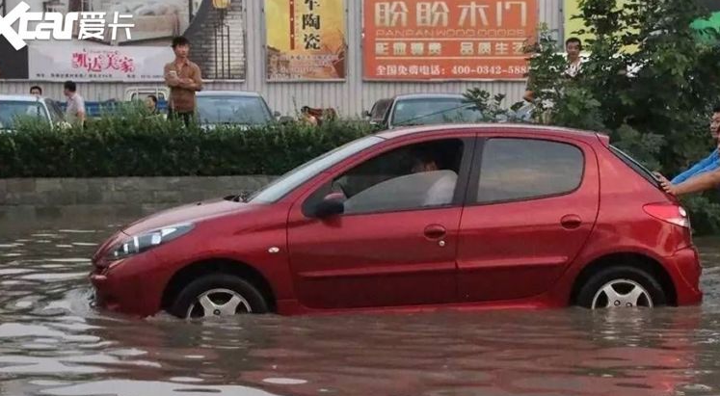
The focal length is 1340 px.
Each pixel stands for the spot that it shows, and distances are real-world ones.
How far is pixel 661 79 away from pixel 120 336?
290 inches

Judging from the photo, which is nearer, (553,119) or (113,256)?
(113,256)

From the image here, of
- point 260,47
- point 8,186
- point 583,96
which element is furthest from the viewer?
point 260,47

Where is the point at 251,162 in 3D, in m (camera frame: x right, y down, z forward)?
(-1.31, -0.43, 16.19)

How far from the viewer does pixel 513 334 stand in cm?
754

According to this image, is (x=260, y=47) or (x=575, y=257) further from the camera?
(x=260, y=47)

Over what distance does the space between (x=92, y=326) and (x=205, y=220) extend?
905 millimetres

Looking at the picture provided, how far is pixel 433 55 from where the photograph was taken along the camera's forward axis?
27.5 meters

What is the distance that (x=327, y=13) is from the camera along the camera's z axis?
1076 inches

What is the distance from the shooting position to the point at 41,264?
1119 centimetres

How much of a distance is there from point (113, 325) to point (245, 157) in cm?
844

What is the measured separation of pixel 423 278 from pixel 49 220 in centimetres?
820

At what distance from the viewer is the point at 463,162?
8221 mm

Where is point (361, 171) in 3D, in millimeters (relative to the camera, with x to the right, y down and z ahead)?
(12, -163, 8119)

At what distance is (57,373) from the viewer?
21.2 ft

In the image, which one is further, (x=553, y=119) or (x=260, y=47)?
(x=260, y=47)

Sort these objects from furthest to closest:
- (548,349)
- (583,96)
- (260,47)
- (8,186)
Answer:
(260,47), (8,186), (583,96), (548,349)

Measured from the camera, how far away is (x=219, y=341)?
23.8 feet

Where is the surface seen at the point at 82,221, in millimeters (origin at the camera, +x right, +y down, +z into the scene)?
(-3083, 257, 14945)

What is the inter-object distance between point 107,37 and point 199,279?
19902mm

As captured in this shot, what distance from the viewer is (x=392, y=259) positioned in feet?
26.2

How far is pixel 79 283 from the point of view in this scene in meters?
9.99

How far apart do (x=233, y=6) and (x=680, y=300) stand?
19913 mm
